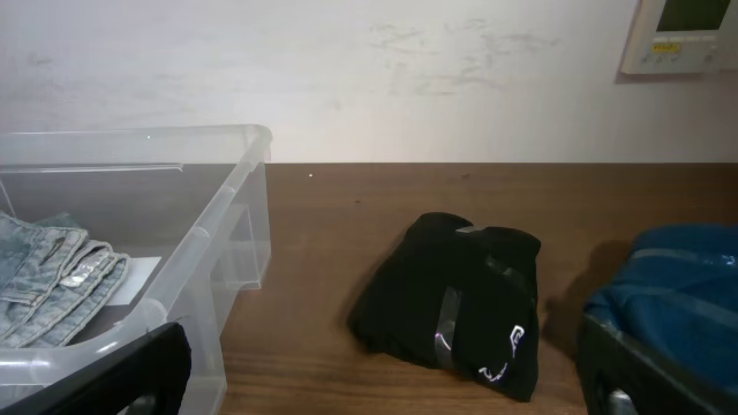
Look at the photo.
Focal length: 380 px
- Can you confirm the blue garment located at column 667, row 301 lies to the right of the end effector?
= yes
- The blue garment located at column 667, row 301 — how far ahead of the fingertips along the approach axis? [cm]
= 14
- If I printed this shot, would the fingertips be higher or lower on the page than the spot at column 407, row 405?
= higher
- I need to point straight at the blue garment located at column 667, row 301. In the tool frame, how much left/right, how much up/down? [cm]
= 22 right and 10 down
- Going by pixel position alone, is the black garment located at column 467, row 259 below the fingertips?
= no
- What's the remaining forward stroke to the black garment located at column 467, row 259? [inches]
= 8
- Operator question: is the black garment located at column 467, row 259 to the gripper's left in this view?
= no
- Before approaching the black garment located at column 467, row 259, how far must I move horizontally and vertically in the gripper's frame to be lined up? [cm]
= 8 right and 10 down
